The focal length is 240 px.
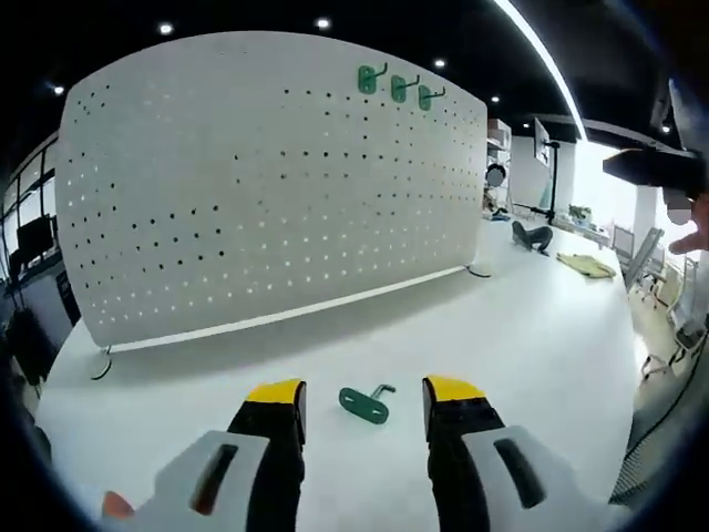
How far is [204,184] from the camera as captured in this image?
7.47 inches

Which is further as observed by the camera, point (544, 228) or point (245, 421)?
point (544, 228)

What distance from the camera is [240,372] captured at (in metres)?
0.200

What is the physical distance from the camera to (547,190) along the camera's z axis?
4.598 ft

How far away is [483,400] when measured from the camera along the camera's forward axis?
0.071m

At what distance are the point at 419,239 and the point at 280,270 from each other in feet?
0.731

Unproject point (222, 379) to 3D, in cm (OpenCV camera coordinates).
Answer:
(-13.9, 10.8, 18.7)

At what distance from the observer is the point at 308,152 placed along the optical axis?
23.5 centimetres

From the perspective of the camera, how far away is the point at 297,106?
206mm

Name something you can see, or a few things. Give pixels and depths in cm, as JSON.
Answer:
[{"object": "worktop", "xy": [532, 334], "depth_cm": 25.9}]

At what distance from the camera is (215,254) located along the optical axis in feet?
0.729

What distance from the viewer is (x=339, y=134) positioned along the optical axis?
0.244 metres

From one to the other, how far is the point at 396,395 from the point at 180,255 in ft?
0.862

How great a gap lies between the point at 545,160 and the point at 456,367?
7.261ft

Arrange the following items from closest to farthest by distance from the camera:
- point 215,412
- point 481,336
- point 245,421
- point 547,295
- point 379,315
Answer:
point 245,421 < point 215,412 < point 481,336 < point 379,315 < point 547,295

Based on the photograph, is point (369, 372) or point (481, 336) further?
point (481, 336)

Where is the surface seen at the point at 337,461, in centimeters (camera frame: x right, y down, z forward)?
(-1.7, 13.7, 12.7)

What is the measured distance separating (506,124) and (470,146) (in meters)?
5.417
